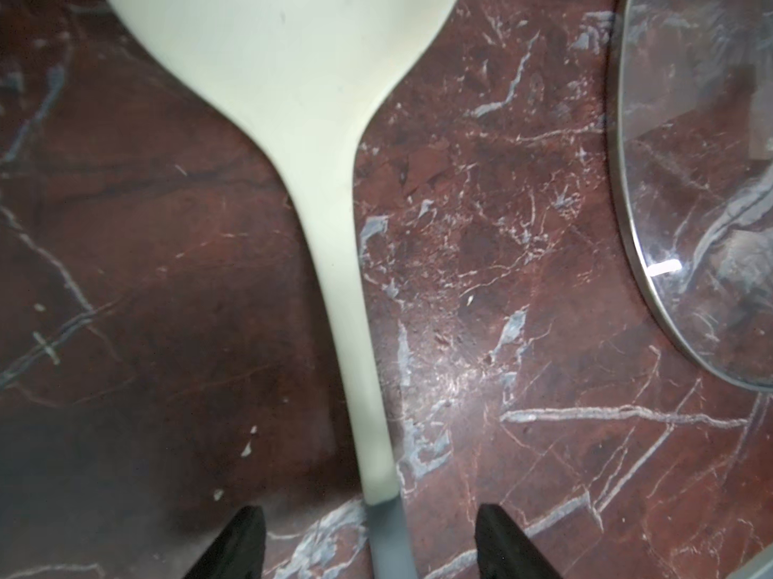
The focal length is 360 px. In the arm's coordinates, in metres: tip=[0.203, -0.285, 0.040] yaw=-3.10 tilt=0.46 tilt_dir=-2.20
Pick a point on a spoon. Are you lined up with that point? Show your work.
Spoon: at (297, 67)
Where the gripper would land: (345, 465)
Gap right in the picture ≈ -0.014 m
Gap up in the picture ≈ 0.111 m
Picture right, in the arm's axes = (cos(yaw), sin(yaw)) = (cos(-3.10), sin(-3.10)) = (-0.999, -0.042)
Picture up, in the arm's axes = (-sin(yaw), cos(yaw)) = (0.042, -0.999)
Move = gap right × picture right + gap up × picture up = -0.014 × (-0.999, -0.042) + 0.111 × (0.042, -0.999) = (0.019, -0.110) m
Goal = tip + move = (0.203, -0.285) + (0.019, -0.110) = (0.222, -0.395) m
Length of the move = √(0.019² + (-0.110)²) = 0.112 m
Lined up (within 0.02 m)? 0.112 ≥ 0.02, so no
